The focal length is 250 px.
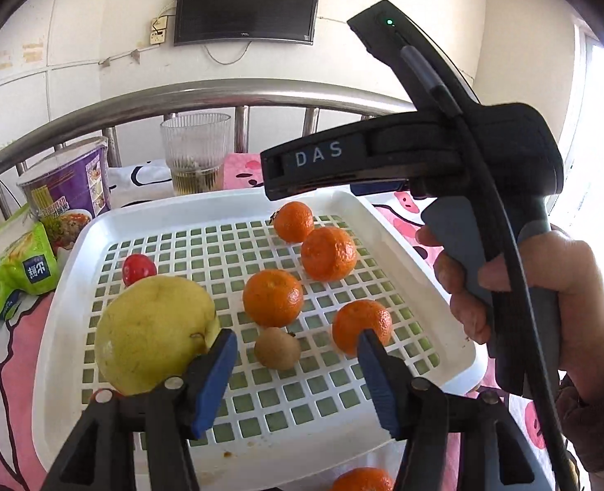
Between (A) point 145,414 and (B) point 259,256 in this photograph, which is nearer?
(A) point 145,414

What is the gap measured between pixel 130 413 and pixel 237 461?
0.076 m

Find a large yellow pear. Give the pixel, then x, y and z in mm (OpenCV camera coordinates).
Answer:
(154, 333), at (-59, 34, 84)

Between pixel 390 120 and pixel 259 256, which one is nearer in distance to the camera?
pixel 390 120

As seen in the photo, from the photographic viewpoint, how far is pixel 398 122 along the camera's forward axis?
75 millimetres

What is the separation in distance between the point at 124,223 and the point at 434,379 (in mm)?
314

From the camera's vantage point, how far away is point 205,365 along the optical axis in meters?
0.080

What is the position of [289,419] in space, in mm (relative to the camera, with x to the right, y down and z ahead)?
(-7, 99, 120)

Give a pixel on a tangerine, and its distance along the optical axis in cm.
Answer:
[294,222], 22.4 cm

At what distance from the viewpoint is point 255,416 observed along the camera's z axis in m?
0.119

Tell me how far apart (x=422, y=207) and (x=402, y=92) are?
5.077 feet

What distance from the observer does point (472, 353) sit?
0.142m

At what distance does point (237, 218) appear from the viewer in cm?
26.3

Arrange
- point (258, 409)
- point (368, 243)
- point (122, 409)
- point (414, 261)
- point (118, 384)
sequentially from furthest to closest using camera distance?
point (368, 243) > point (414, 261) > point (258, 409) > point (118, 384) > point (122, 409)

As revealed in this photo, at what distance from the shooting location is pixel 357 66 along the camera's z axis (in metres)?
1.274

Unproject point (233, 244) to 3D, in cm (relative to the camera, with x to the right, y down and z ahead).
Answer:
(-6.4, -0.1, 23.2)

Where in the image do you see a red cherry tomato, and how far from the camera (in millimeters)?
[138,269], 161 millimeters

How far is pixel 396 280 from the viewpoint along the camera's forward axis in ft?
0.720

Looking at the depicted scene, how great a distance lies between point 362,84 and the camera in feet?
4.471

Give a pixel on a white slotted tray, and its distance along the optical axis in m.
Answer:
(222, 209), 0.254 m

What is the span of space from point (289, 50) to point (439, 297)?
4.992 ft

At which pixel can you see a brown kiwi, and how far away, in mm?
(277,349), 136 mm
